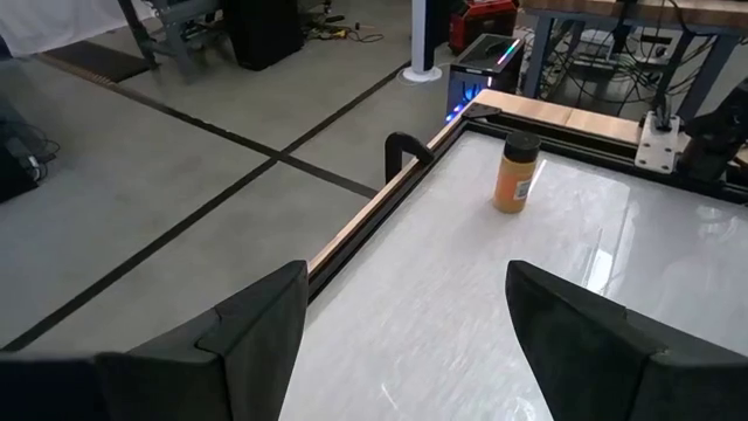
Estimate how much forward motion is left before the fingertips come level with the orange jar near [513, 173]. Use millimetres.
406
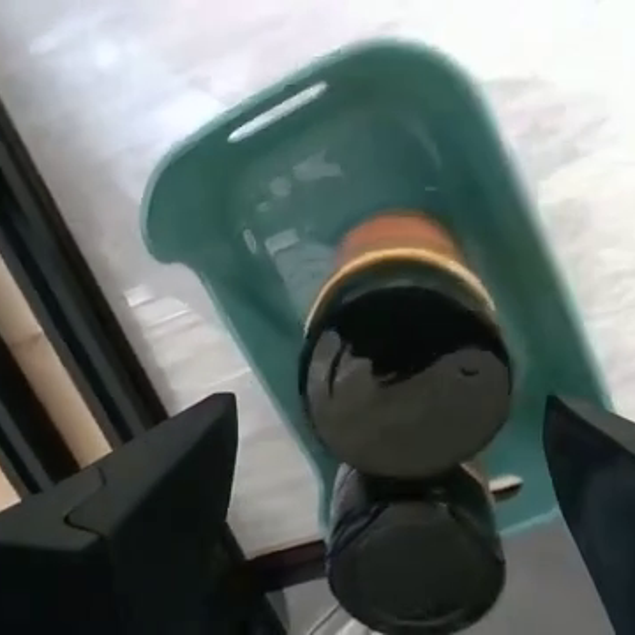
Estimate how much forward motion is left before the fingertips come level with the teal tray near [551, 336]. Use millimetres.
76
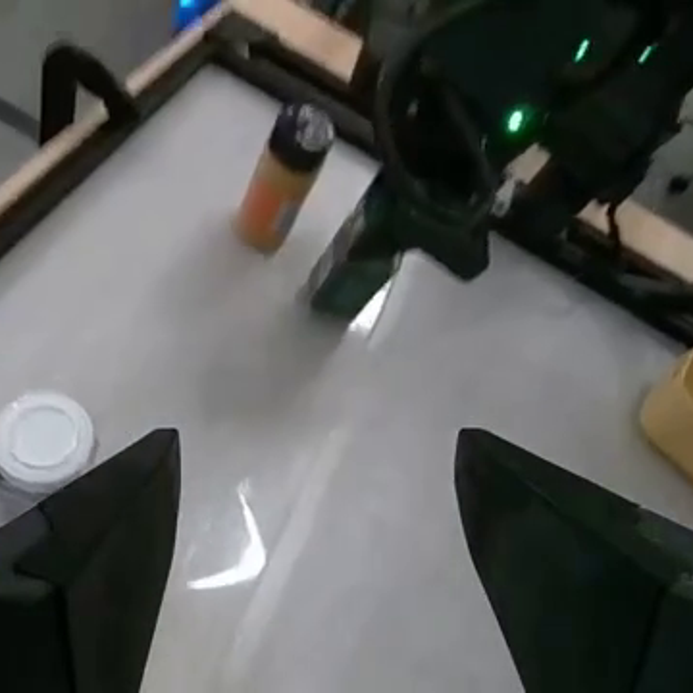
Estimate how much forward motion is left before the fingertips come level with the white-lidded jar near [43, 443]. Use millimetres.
154
